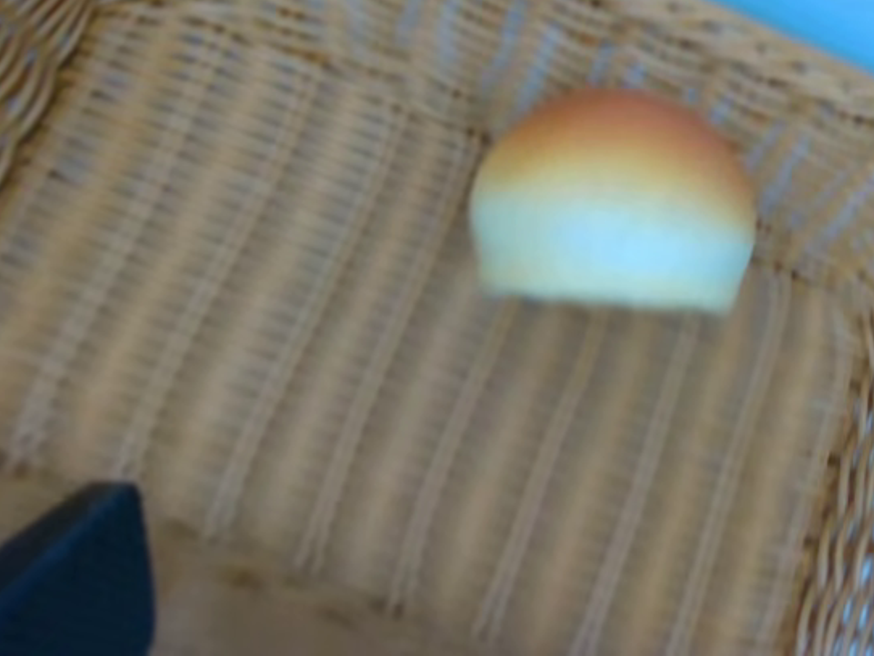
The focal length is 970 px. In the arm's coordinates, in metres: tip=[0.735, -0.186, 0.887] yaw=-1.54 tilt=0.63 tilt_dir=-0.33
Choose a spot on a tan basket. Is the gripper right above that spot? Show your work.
Tan basket: pixel (241, 91)
Where the gripper would land: (360, 491)
Gap right in the image ≈ -0.036 m
Gap up in the image ≈ 0.111 m
Image right, in the arm's axes = (cos(yaw), sin(yaw)) = (cos(-1.54), sin(-1.54)) = (0.031, -1.000)
Image up, in the arm's axes = (-sin(yaw), cos(yaw)) = (1.000, 0.031)
Move = gap right * image right + gap up * image up = -0.036 * (0.031, -1.000) + 0.111 * (1.000, 0.031) = (0.110, 0.039) m
New position = tip + move = (0.735, -0.186) + (0.110, 0.039) = (0.845, -0.147) m
Distance to move = sqrt(0.110^2 + 0.039^2) = 0.117 m
Lined up (within 0.02 m)? 0.117 >= 0.02, so no
